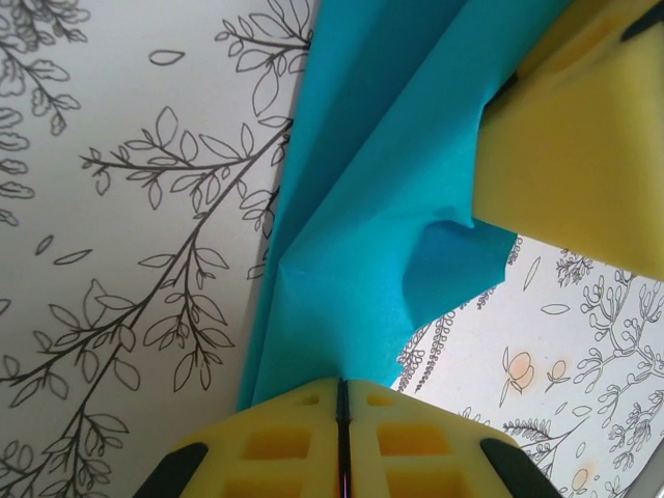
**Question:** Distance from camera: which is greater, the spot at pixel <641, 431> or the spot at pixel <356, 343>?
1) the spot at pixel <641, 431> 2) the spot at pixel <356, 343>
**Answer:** 1)

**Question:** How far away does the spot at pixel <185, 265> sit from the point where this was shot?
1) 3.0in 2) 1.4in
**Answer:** 1)

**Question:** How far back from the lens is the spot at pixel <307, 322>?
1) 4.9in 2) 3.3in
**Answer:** 2)

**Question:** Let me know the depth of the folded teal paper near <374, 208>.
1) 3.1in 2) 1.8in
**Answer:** 1)

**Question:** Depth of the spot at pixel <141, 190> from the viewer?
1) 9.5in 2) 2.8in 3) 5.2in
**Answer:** 2)

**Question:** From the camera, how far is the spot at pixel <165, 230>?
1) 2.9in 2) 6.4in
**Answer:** 1)

